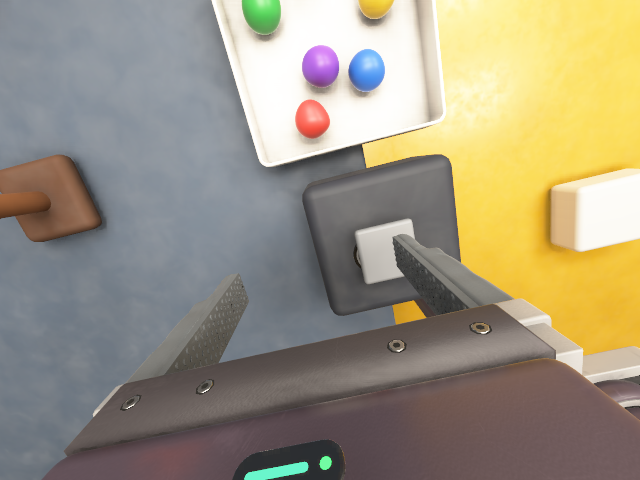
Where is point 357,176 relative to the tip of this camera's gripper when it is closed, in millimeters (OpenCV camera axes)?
(40, -87, 79)

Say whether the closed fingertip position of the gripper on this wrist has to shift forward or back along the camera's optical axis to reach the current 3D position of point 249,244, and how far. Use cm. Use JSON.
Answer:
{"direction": "forward", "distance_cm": 18.9}

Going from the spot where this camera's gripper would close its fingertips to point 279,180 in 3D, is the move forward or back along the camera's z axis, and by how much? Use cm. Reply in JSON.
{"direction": "forward", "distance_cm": 16.5}

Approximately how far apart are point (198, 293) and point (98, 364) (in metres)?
0.224

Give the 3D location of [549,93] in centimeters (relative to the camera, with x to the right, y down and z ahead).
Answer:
(99.4, -63.5, 111.1)

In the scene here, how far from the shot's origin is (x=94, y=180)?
34.6cm

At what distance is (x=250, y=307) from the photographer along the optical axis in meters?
0.402

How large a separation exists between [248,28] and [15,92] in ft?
0.985

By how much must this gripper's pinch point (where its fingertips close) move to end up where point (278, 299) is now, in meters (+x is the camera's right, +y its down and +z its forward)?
(-0.063, 0.071, 0.215)

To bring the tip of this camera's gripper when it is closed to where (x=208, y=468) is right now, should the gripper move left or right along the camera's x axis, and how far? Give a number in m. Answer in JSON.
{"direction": "left", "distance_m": 0.019}

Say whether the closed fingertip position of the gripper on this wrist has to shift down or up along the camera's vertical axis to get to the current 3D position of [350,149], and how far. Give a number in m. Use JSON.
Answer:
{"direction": "up", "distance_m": 0.141}

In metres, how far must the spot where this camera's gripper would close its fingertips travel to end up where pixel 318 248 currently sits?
0.098

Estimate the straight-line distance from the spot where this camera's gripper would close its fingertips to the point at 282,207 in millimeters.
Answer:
195

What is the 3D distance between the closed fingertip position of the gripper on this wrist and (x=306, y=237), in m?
0.190

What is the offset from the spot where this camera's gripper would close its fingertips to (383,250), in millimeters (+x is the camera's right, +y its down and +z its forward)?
(67, -11, 81)

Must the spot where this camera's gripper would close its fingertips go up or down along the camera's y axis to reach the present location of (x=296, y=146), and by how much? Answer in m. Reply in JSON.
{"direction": "up", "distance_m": 0.143}

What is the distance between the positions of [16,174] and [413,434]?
1.620 feet

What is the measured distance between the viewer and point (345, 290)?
0.291 m

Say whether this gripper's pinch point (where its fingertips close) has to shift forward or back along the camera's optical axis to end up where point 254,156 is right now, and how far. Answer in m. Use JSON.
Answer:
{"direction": "forward", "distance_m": 0.156}

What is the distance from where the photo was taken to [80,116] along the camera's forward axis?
12.78 inches
